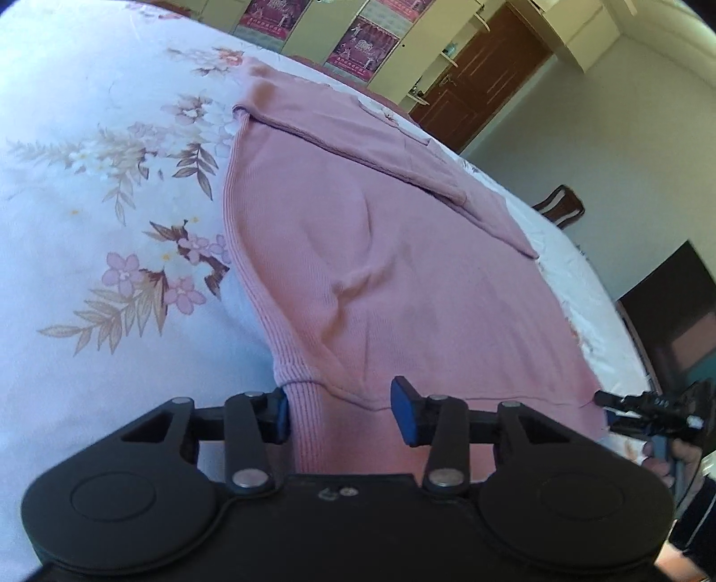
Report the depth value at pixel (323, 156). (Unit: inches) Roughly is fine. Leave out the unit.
11
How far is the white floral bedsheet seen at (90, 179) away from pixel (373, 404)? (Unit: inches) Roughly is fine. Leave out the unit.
8
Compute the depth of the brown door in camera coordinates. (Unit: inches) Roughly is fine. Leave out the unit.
100
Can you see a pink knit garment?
Yes
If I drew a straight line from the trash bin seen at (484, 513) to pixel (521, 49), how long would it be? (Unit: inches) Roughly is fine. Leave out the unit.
Not in this picture
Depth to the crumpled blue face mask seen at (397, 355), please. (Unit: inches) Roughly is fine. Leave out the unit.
Can't see any crumpled blue face mask
